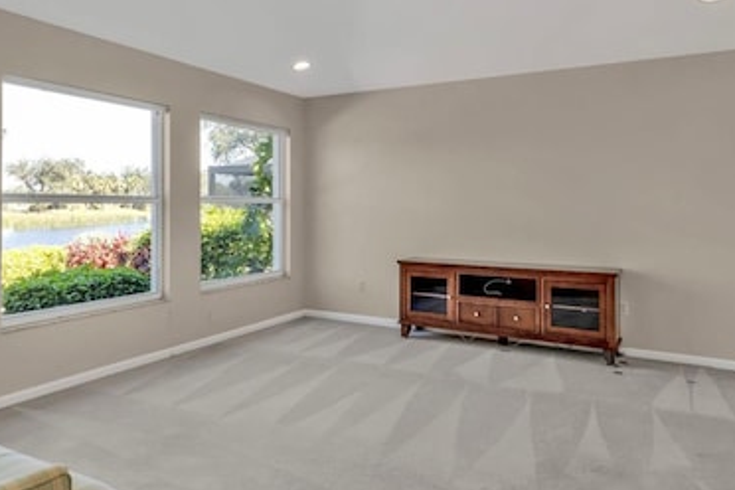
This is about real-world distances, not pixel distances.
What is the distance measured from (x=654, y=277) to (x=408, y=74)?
2.71 meters

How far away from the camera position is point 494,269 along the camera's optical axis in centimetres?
490

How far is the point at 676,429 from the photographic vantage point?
10.7ft

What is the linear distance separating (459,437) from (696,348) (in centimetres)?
255

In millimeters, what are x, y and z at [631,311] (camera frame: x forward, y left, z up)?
(4785, -2147, -530)

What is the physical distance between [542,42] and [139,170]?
10.7ft

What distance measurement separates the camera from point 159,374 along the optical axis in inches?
161

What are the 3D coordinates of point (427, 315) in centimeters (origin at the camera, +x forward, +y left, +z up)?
(527, -54, -63)

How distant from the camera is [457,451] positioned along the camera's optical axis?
9.64ft

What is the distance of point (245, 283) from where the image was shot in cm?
542

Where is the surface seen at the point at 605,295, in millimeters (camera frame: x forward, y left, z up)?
(4489, -1824, -377)

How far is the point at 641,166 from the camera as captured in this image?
15.4 feet

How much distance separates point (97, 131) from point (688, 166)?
4.54 m

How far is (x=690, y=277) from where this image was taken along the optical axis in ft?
15.1

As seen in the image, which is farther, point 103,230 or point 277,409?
point 103,230

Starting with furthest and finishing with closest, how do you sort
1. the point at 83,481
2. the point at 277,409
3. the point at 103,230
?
the point at 103,230, the point at 277,409, the point at 83,481

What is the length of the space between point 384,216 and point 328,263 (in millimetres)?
835

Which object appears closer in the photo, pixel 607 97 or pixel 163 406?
pixel 163 406

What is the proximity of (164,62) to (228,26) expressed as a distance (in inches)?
34.5

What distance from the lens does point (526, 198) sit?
5.15m

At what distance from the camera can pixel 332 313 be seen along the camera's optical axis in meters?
6.13

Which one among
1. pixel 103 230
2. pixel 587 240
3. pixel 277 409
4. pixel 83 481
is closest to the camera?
pixel 83 481
